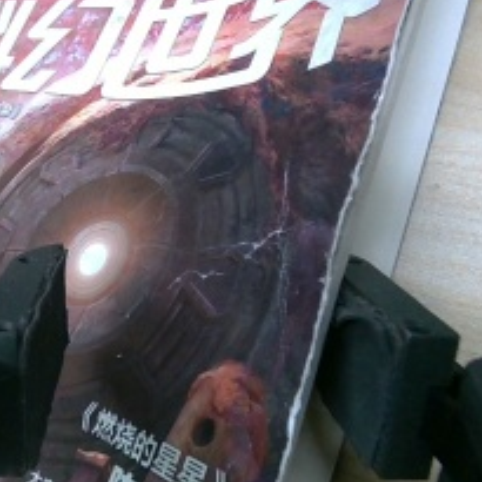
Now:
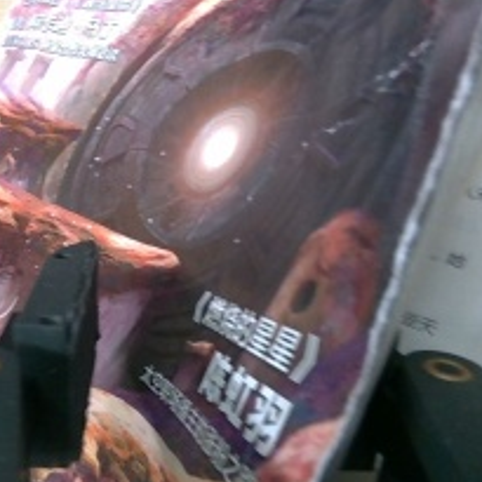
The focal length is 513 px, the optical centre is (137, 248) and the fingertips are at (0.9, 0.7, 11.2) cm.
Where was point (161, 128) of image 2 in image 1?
[37, 231]
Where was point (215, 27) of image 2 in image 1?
[86, 140]
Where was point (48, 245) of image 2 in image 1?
out of view
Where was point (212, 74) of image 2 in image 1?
[84, 185]
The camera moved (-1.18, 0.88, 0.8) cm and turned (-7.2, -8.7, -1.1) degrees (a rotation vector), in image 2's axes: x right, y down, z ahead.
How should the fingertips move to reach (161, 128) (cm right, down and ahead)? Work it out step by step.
Same point in image 1: (37, 231)
Lens distortion: small
Without the rotation = (37, 231) rotated by (7.2, 8.7, 1.1) degrees = (116, 165)
Shift in x = 116 - 161 = -45 px
Pixels from centre = 116 - 137 = -21 px
Depth = (focal length * move right - pixels from centre * move ahead) / shift = (513 * (-1.18) - (-21) * 0.8) / (-45) = (-605.34 - (-16.8)) / (-45) = -588.54 / (-45) = 13.1 cm
Right of the camera = (x - centre x) * depth / focal length = (161 - 137) * 13.1 / 513 = 0.6 cm
Down from the camera = (y - centre y) * depth / focal length = (128 - 248) * 13.1 / 513 = -3.1 cm
From the fingertips = (right, down, depth) - fingertips = (0.6, -3.1, 13.1) - (0.9, 0.7, 11.2) = (-0.3, -3.8, 1.9) cm
Between the fingers? no
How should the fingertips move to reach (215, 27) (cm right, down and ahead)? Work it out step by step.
Same point in image 1: (86, 140)
Lens distortion: small
Without the rotation = (86, 140) rotated by (7.2, 8.7, 1.1) degrees = (167, 71)
Shift in x = 167 - 215 = -48 px
Pixels from centre = 167 - 137 = 30 px
Depth = (focal length * move right - pixels from centre * move ahead) / shift = (513 * (-1.18) - 30 * 0.8) / (-48) = (-605.34 - 24) / (-48) = -629.34 / (-48) = 13.1 cm
Right of the camera = (x - centre x) * depth / focal length = (215 - 137) * 13.1 / 513 = 2.0 cm
Down from the camera = (y - centre y) * depth / focal length = (27 - 248) * 13.1 / 513 = -5.6 cm
From the fingertips = (right, down, depth) - fingertips = (2.0, -5.6, 13.1) - (0.9, 0.7, 11.2) = (1.1, -6.3, 1.9) cm
Between the fingers? no
